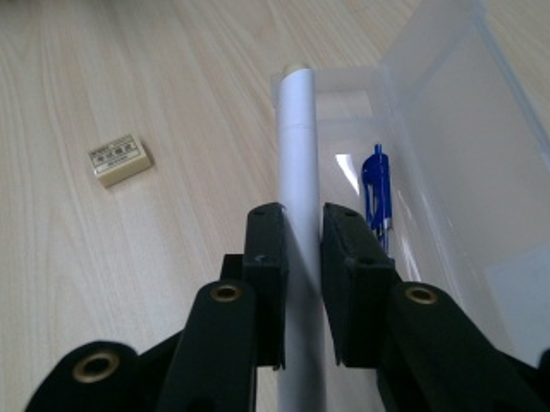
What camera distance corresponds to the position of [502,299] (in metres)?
0.160

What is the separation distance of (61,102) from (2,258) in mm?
115

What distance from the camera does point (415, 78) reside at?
21.8 cm

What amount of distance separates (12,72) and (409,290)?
0.317 metres

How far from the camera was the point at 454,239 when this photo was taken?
19.7 centimetres

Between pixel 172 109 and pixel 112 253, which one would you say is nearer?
pixel 112 253

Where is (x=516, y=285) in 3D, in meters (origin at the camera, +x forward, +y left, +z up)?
(0.154, -0.098, -0.033)

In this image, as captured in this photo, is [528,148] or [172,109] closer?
[528,148]

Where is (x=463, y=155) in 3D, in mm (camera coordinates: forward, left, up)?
(184, -91, 25)

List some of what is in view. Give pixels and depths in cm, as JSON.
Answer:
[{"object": "blue pen", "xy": [377, 194], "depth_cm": 21.8}, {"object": "white marker", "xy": [299, 162], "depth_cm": 10.6}]

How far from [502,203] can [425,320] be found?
0.124 metres

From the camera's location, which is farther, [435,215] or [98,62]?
[98,62]

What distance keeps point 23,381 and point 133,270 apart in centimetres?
7.2

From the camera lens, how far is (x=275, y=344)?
0.242 ft

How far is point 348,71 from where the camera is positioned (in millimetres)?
262

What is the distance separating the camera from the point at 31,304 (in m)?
0.194

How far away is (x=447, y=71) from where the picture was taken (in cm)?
19.1

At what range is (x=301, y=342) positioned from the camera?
8.6 centimetres
